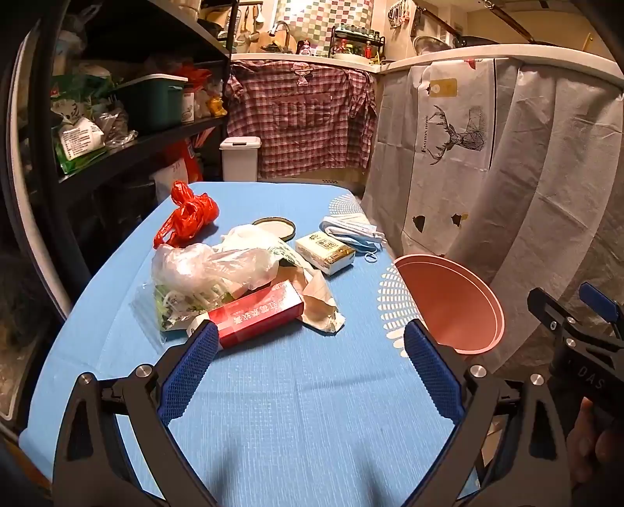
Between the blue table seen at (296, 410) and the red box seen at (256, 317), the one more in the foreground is the blue table.
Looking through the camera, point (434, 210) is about 66 cm away.
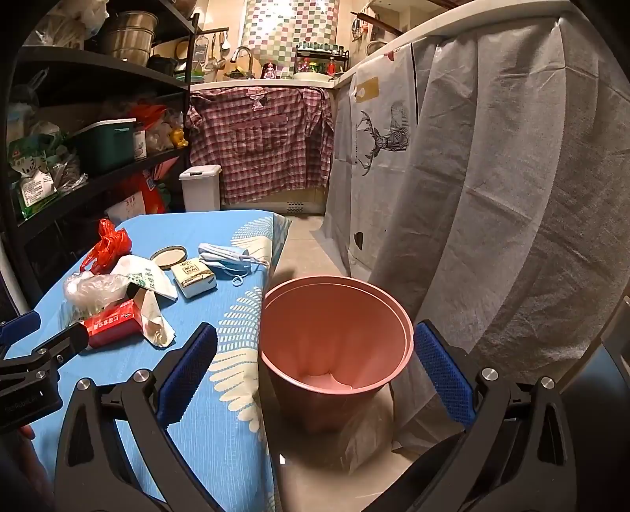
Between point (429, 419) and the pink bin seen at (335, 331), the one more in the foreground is point (429, 419).
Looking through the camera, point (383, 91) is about 46 cm away.
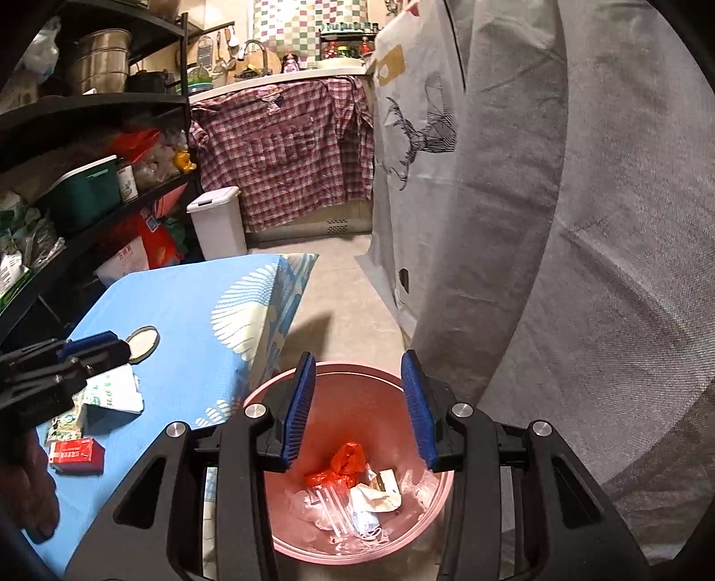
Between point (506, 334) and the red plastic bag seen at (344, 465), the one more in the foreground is point (506, 334).
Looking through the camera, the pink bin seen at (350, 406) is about 37 cm away.
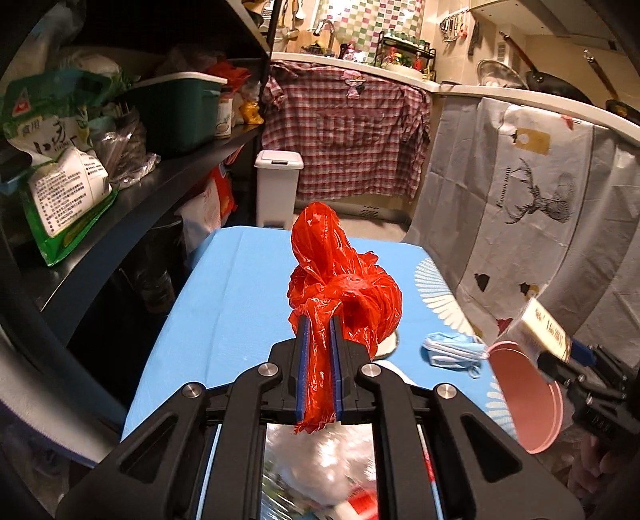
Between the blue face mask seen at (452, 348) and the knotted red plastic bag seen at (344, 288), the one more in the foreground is the knotted red plastic bag.
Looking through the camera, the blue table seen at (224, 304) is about 32 cm away.
